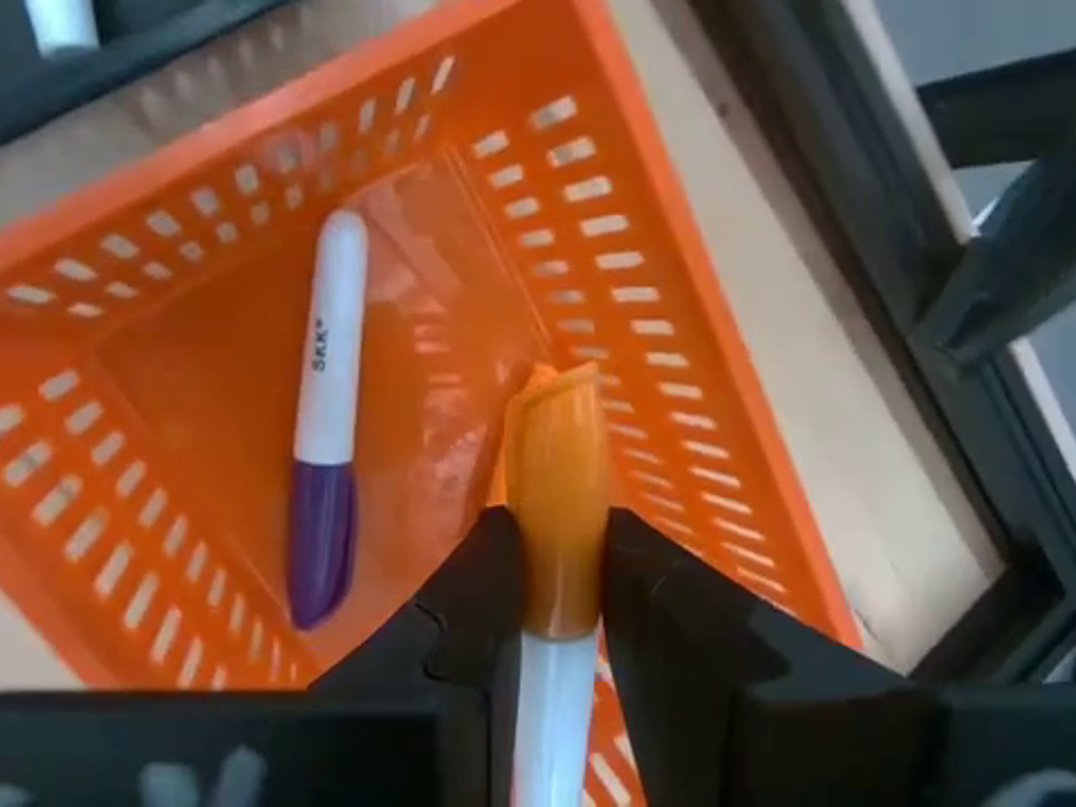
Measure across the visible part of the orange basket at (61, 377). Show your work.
True size ≈ 11.4 cm
Edge pixels: (3, 586), (720, 296)
Apparent size = sqrt((720 - 3)^2 + (586 - 296)^2) = 773 px
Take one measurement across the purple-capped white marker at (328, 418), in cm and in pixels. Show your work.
True size ≈ 8.8 cm
Edge pixels: (317, 622), (341, 211)
Apparent size = sqrt((341 - 317)^2 + (622 - 211)^2) = 412 px
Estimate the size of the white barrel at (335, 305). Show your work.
True size ≈ 5.2 cm
Edge pixels: (322, 465), (343, 212)
Apparent size = sqrt((343 - 322)^2 + (465 - 212)^2) = 254 px
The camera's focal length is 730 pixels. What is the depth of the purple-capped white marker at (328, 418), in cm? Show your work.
Distance = focal length * true size / apparent size = 730 * 8.8 / 412 = 15.6 cm
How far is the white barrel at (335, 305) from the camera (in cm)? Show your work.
Distance = focal length * true size / apparent size = 730 * 5.2 / 254 = 14.9 cm
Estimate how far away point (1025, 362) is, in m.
0.20
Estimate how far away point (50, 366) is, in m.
0.13
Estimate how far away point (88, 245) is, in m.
0.10
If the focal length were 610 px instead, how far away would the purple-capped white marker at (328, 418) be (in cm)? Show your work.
Distance = focal length * true size / apparent size = 610 * 8.8 / 412 = 13.0 cm
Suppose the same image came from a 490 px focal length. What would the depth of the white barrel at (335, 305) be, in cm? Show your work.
Distance = focal length * true size / apparent size = 490 * 5.2 / 254 = 10.0 cm
